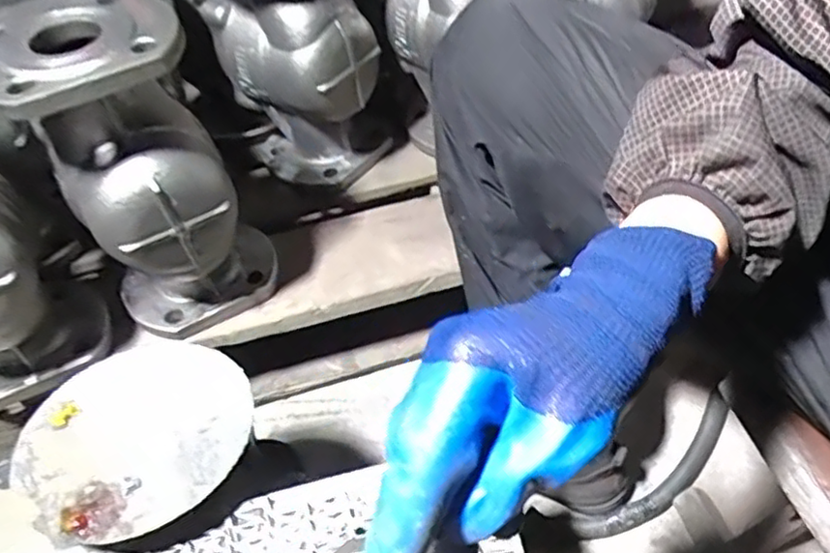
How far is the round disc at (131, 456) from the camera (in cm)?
49.1
